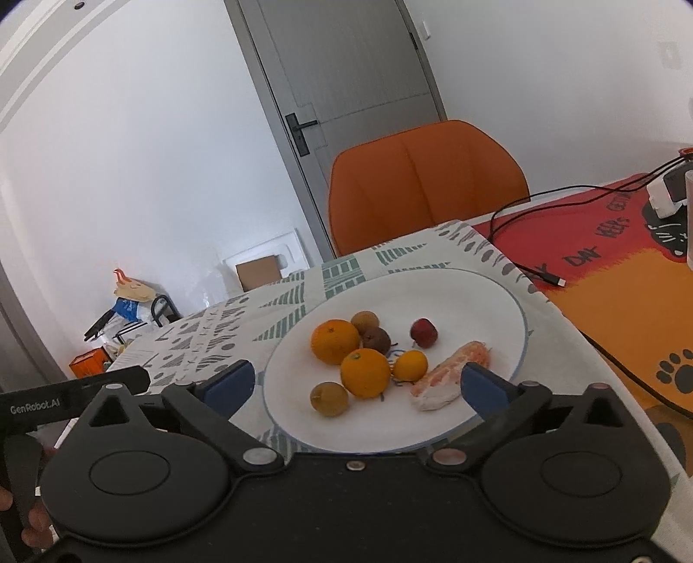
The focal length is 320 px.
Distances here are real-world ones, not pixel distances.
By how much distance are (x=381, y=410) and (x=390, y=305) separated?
4.53 inches

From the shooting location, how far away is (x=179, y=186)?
1.532 metres

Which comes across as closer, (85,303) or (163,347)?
(163,347)

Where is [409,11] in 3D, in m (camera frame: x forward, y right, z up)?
(1.211, 0.275, 1.432)

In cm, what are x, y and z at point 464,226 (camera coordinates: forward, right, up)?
(44.3, 15.6, 8.6)

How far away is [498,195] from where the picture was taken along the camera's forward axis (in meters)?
0.675

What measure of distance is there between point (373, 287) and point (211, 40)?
1758 millimetres

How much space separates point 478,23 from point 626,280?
108.7 centimetres

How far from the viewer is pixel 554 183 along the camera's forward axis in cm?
87.8

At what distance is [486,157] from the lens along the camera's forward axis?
26.50 inches

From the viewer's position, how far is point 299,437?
0.604 ft

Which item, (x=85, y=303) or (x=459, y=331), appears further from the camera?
(x=85, y=303)

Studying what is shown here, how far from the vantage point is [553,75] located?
0.620m

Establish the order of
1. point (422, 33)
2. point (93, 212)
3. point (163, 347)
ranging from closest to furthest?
1. point (163, 347)
2. point (422, 33)
3. point (93, 212)

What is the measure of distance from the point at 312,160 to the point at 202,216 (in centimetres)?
67.9

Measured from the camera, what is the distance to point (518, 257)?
0.357m

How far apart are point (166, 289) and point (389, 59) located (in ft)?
6.022

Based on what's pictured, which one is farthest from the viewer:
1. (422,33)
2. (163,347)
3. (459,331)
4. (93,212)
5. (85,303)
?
(85,303)

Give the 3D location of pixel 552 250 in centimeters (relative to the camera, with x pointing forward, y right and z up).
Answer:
(34.2, 23.9, 4.4)

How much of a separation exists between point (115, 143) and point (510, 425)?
212.6 centimetres

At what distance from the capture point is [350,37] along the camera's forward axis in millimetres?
1291

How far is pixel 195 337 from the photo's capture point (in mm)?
451
